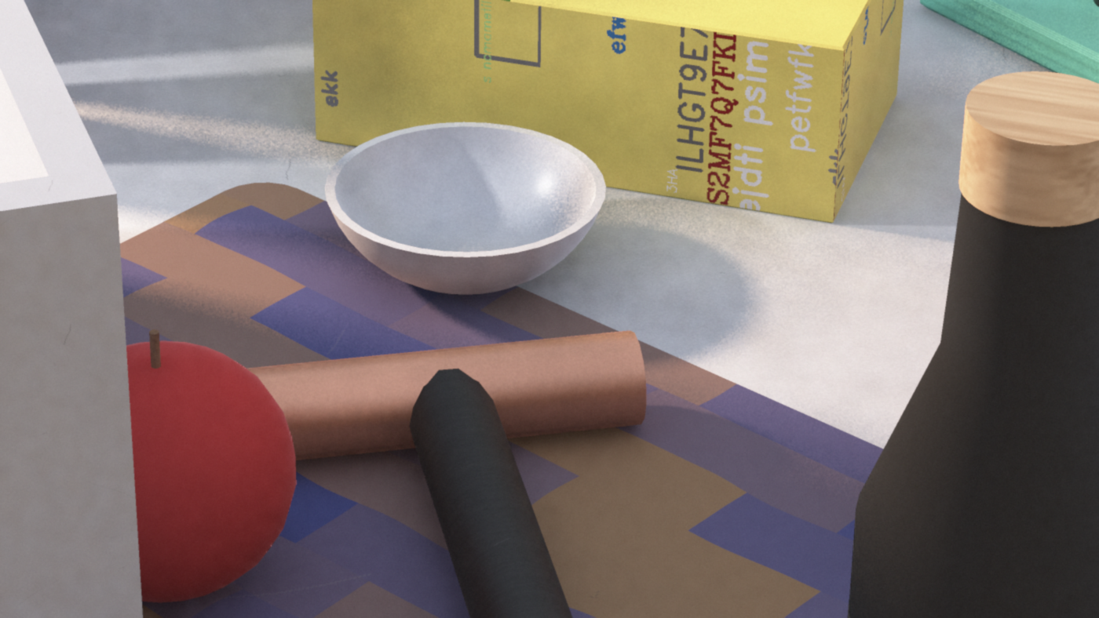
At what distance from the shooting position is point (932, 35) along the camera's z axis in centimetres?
117.7

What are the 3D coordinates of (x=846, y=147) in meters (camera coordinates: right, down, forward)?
(0.094, -0.051, 1.059)

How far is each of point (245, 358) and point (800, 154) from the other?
0.191 m

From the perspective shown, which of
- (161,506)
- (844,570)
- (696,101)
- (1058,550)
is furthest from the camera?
(696,101)

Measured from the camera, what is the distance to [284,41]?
1.167m

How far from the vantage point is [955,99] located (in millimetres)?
1134

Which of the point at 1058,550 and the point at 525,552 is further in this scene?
the point at 525,552

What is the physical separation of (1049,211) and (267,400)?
0.301m

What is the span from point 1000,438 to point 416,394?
313 millimetres

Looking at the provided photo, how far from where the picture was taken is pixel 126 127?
1.110m

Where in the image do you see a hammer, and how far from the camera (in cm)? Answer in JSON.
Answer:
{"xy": [470, 439], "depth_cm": 90.1}

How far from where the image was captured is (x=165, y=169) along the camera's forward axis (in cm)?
108.5

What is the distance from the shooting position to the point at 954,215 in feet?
3.495

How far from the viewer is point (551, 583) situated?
849 millimetres

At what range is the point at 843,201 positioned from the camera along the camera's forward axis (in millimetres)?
1072

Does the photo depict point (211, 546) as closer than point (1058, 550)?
No

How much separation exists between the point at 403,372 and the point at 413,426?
1.6 cm

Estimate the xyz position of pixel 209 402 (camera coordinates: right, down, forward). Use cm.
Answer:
(-8.6, 2.4, 85.0)
